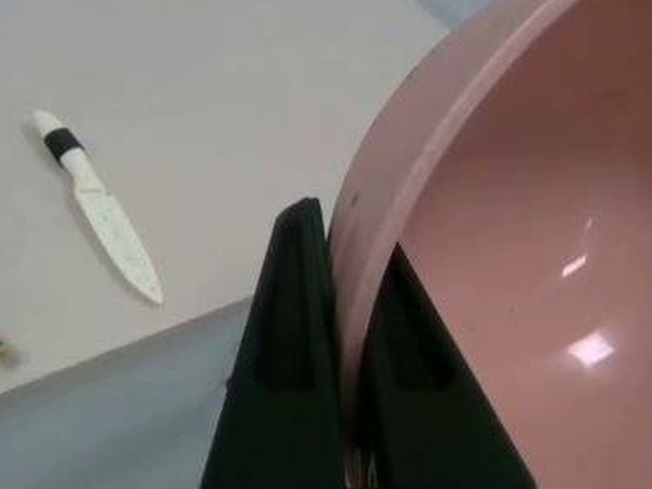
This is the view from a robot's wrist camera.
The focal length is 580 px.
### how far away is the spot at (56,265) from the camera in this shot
About 39.0 cm.

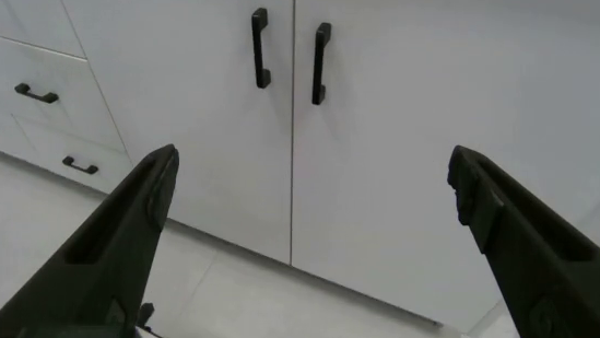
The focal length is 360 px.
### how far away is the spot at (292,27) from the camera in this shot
About 42.1 cm.

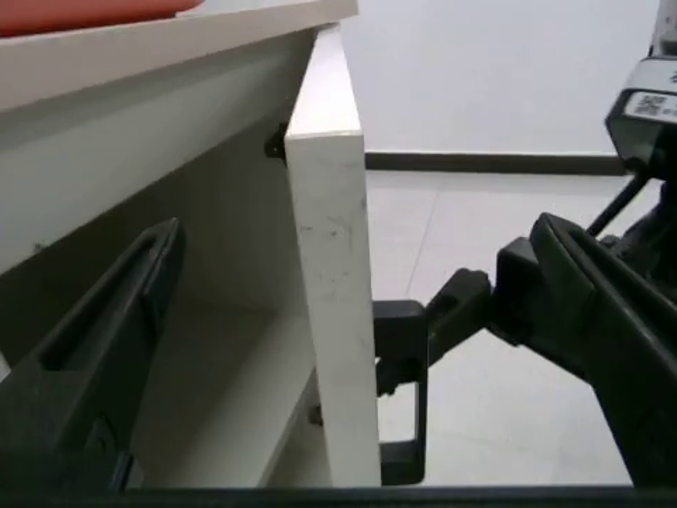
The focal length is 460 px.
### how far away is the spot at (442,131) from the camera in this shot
About 173.2 cm.

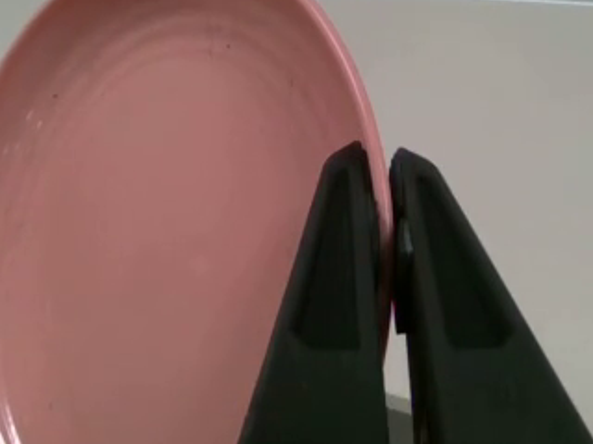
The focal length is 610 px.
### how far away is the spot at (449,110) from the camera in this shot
About 58.5 cm.

